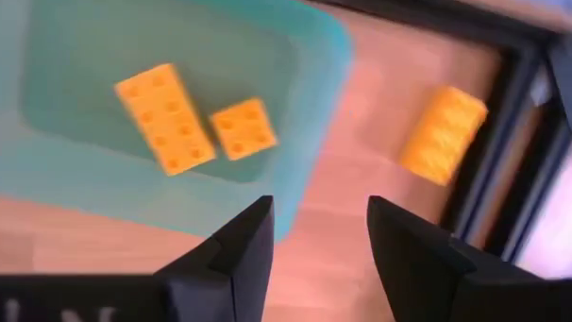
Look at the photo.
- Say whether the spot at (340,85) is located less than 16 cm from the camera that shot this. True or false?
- False
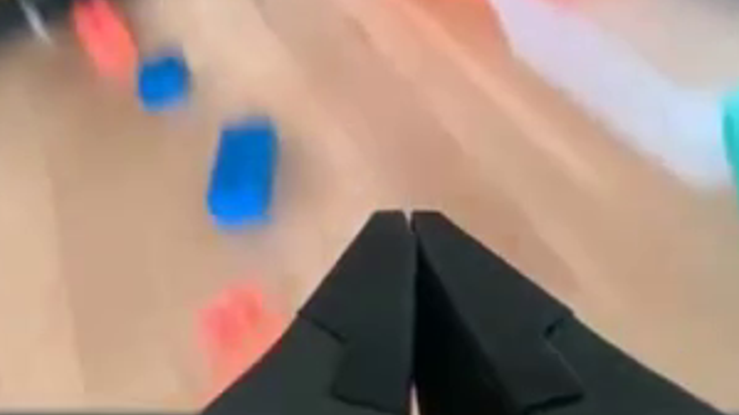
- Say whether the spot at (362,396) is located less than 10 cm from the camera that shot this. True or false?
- True
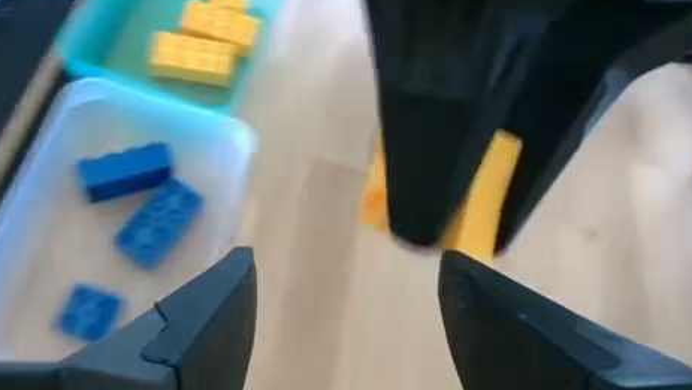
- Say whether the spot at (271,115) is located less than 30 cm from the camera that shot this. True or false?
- False
